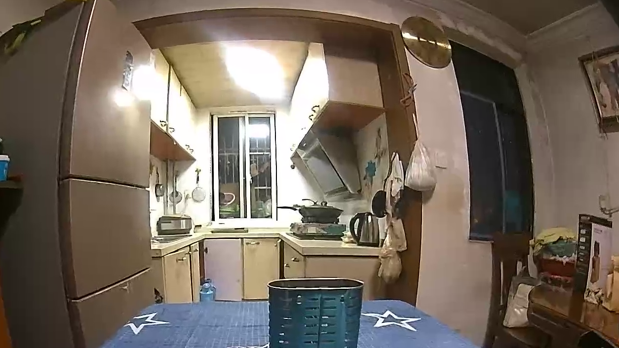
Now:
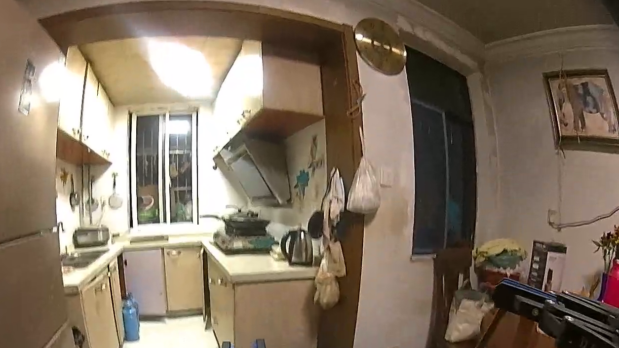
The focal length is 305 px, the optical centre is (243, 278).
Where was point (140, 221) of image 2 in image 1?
[221, 216]
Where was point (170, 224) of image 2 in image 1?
[250, 219]
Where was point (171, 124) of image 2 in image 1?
[250, 126]
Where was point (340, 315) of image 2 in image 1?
[402, 291]
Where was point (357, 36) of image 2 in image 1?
[404, 34]
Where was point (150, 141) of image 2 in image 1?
[232, 142]
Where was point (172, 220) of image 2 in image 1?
[252, 215]
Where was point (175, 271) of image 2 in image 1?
[253, 260]
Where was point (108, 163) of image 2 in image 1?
[192, 159]
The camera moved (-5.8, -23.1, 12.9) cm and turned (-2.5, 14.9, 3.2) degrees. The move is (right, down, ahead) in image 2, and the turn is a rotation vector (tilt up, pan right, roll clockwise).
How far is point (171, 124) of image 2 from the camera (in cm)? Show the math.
In image 1: (250, 126)
Lens distortion: too large to triangulate
Depth by eye: about 306.0 cm
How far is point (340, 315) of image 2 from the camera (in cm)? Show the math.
In image 1: (402, 291)
Lens distortion: too large to triangulate
Depth by eye: about 154.1 cm
